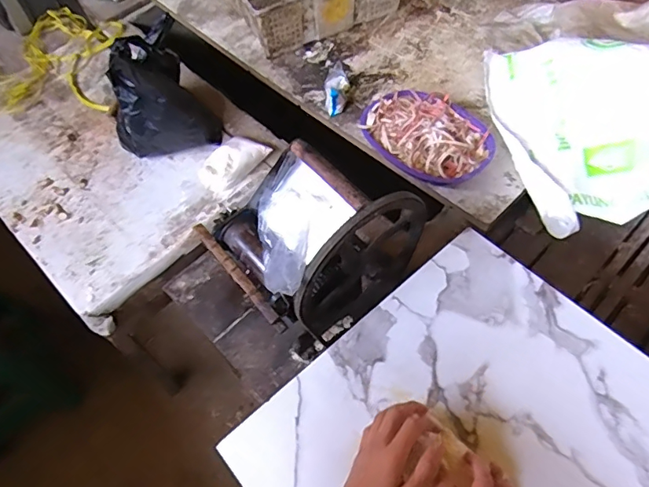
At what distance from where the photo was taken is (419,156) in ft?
3.469

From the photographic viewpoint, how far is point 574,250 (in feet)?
3.859

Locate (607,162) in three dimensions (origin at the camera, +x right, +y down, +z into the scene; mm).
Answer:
(575, -164, 996)

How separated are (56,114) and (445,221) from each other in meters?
1.102

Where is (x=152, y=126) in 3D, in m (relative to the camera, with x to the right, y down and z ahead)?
(-0.403, -0.276, 1.150)

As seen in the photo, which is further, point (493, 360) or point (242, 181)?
point (242, 181)

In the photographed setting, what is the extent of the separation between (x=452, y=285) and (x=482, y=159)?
452 mm

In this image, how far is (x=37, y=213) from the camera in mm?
1166

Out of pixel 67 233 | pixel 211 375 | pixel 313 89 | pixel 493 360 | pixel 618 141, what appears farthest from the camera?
pixel 211 375

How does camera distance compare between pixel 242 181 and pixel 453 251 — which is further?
pixel 242 181

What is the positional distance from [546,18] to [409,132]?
573mm

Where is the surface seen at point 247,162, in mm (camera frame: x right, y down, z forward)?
(-182, -193, 1163)

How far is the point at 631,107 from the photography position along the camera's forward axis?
965 millimetres

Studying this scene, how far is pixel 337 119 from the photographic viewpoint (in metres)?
1.243

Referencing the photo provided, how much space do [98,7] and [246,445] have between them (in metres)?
1.636

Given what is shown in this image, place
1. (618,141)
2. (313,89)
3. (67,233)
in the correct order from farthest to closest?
(313,89) → (67,233) → (618,141)

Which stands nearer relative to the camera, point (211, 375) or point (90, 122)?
point (90, 122)

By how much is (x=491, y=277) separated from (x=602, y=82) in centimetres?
55.8

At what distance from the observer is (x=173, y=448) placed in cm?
143.4

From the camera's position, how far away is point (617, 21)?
127.6 cm

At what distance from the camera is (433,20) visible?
1.434 meters

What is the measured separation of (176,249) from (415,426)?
29.36 inches

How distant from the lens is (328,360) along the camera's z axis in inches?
26.72
